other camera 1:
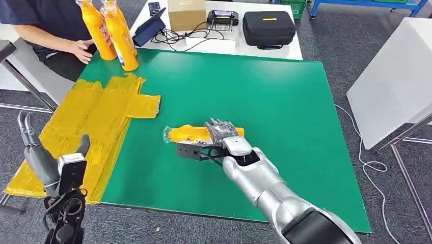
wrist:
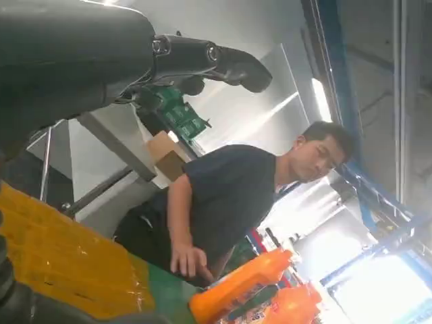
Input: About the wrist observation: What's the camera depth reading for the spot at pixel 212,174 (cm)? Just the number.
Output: 103.1
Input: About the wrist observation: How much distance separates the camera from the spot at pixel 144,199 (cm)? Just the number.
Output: 119.4
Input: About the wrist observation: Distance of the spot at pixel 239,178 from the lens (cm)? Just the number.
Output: 106.0
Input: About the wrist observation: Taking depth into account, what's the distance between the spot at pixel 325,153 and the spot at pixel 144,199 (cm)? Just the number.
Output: 72.8
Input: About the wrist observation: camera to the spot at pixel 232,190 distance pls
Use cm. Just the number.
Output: 105.7
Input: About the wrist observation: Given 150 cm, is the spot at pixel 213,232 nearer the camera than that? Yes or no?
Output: Yes
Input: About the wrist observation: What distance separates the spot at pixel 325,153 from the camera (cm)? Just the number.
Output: 104.2
